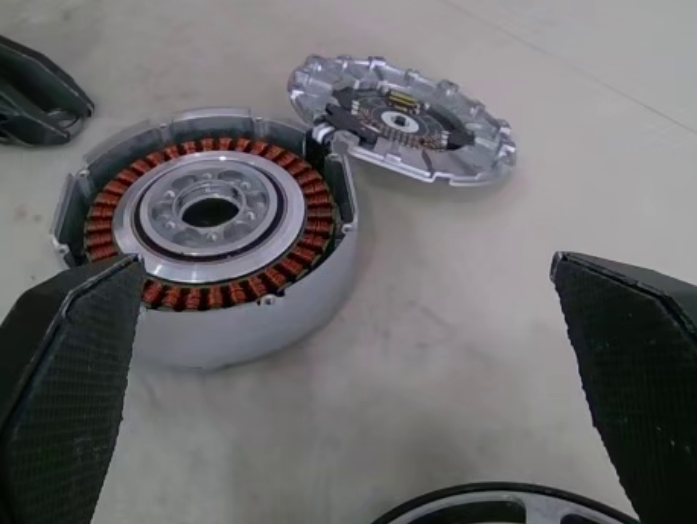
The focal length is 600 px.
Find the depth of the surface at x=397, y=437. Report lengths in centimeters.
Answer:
Roughly 16.5 centimeters
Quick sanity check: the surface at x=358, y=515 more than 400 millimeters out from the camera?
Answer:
Nope
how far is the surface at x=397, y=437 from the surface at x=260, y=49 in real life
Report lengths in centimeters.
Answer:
Roughly 20.1 centimeters
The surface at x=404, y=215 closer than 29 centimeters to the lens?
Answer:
Yep
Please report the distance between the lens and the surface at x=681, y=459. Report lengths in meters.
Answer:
Roughly 0.074 meters
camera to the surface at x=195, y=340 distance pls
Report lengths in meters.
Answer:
Roughly 0.159 meters
